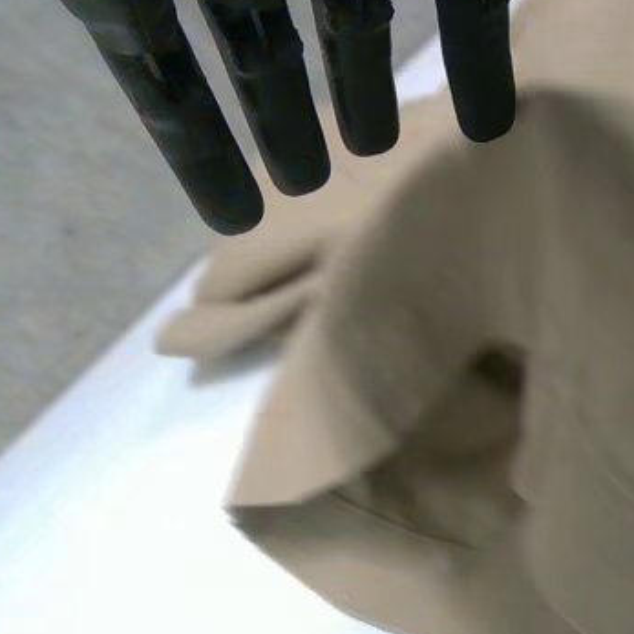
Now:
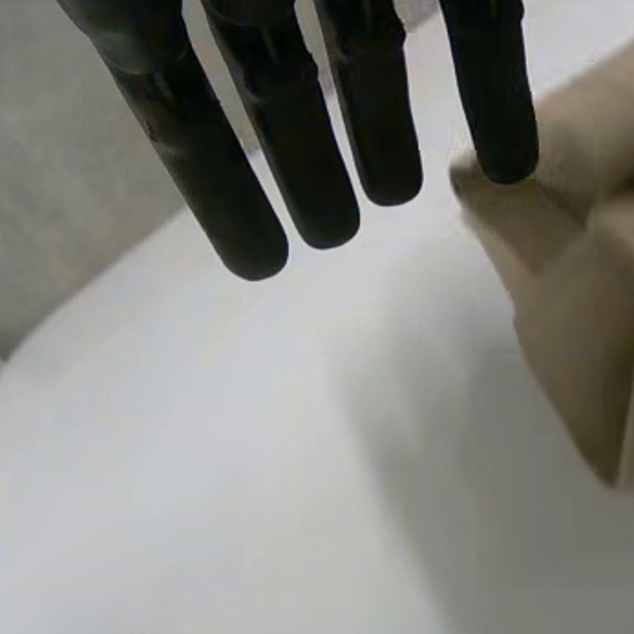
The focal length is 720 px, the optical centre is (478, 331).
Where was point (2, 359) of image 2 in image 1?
out of view
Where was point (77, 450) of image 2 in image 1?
out of view
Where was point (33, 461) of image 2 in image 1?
out of view
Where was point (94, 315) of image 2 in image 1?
out of view
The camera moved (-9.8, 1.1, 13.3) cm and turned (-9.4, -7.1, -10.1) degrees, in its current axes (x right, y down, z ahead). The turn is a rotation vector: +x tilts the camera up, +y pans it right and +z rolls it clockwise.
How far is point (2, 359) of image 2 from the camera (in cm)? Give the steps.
Match in image 1: out of view, so can't triangulate
Estimated depth: about 57.5 cm
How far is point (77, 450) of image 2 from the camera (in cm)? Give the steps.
Match in image 1: out of view, so can't triangulate
Estimated depth: about 37.0 cm
